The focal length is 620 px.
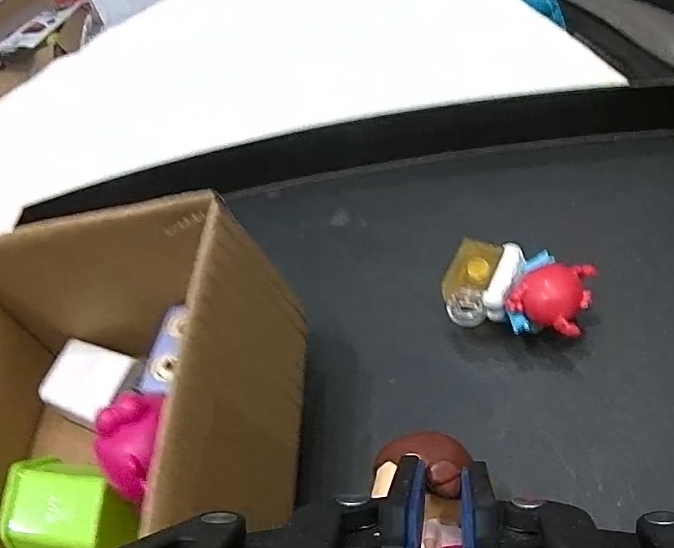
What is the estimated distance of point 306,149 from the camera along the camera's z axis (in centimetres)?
32.8

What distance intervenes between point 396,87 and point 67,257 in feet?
0.750

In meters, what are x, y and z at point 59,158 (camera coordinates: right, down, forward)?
(-0.229, -0.096, 0.469)

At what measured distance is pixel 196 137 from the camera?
1.363 feet

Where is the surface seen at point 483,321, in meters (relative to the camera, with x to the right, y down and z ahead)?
(0.063, 0.020, 0.260)

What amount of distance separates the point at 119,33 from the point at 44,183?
21.2cm

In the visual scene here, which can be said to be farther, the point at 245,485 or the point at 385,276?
the point at 385,276

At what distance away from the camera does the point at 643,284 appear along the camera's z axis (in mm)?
247

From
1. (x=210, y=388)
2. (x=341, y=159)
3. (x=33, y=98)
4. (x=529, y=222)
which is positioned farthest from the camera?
(x=33, y=98)

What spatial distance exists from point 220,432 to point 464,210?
170mm

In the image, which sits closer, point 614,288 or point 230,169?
point 614,288

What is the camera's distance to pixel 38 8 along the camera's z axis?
207.8 cm

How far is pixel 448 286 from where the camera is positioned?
9.90 inches

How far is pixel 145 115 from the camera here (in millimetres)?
459

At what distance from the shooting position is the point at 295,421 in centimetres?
23.1

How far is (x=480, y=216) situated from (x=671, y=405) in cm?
12.7

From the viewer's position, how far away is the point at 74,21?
1421mm
